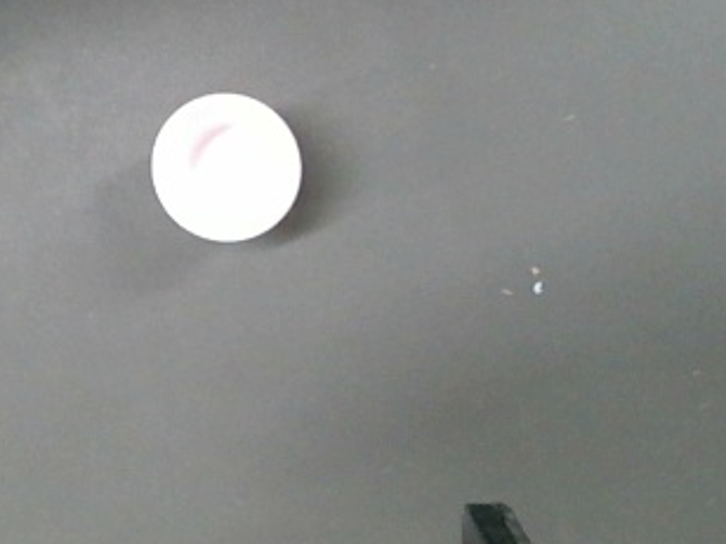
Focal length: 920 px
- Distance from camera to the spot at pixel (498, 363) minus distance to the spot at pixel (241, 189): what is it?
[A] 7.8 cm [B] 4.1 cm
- [A] 7.8 cm
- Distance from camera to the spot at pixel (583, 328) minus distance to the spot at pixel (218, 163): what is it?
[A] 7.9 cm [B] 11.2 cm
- [A] 7.9 cm
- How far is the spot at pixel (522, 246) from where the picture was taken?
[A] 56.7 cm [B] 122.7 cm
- [A] 56.7 cm
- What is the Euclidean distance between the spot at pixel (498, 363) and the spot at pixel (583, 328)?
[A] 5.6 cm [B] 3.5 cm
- [A] 5.6 cm
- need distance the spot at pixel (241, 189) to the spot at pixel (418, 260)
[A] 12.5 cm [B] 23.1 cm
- [A] 12.5 cm
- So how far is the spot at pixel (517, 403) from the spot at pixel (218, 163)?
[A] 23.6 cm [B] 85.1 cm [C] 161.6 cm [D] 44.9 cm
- [A] 23.6 cm
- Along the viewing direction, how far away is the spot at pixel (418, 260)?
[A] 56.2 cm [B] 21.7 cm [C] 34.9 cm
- [A] 56.2 cm
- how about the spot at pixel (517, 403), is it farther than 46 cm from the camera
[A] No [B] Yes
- [B] Yes
